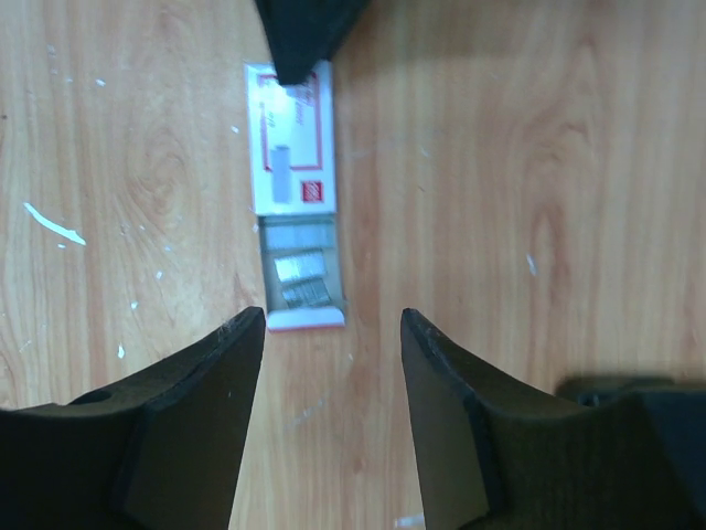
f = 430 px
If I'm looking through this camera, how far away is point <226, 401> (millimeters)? approx. 105 mm
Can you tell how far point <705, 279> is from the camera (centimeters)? approx. 22.6 cm
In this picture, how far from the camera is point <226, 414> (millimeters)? approx. 105 mm
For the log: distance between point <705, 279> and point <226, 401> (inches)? approx. 9.9 in
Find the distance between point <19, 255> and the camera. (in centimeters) approx. 21.4 cm
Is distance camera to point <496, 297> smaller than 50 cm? yep
